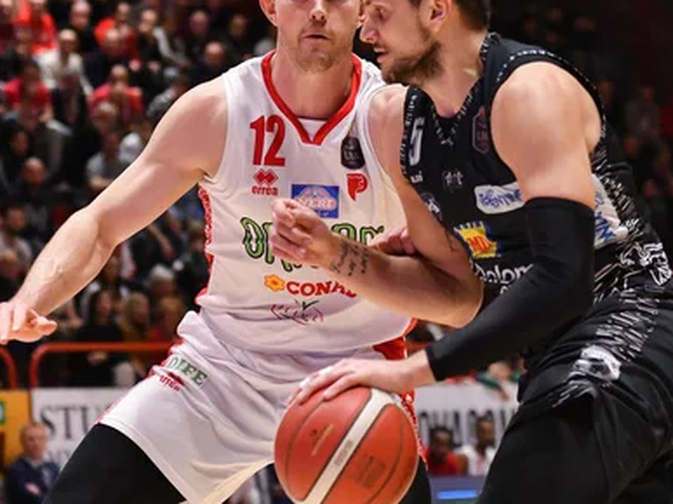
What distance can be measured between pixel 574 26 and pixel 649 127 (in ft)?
6.70

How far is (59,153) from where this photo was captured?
1323 centimetres

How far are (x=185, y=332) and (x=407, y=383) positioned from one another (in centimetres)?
180

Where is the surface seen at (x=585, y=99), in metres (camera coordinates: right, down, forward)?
(0.65, -0.40, 4.18)

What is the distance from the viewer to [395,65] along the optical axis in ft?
14.2

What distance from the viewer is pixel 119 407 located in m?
5.23

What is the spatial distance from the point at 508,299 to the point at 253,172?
68.0 inches

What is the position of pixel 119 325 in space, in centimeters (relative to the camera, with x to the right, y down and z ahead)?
(-160, 54, 1174)

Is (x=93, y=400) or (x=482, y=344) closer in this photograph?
(x=482, y=344)

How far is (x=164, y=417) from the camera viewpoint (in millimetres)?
5200

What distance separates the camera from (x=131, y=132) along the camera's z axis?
1349cm

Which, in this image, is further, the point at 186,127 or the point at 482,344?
the point at 186,127

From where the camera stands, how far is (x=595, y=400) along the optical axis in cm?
406

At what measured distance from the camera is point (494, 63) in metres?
4.23

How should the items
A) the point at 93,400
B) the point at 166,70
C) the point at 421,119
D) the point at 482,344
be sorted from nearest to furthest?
the point at 482,344 < the point at 421,119 < the point at 93,400 < the point at 166,70

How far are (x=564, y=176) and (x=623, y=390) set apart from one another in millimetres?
596

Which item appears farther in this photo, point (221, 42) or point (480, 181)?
point (221, 42)

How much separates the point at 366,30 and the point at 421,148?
37 cm

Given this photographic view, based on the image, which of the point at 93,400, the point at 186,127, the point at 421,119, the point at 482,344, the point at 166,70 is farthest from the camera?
the point at 166,70

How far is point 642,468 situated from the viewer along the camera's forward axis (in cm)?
413

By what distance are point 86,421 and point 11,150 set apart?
3.27 m

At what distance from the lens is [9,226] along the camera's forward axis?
1212 cm

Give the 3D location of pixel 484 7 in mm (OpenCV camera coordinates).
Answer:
(406, -672, 4366)
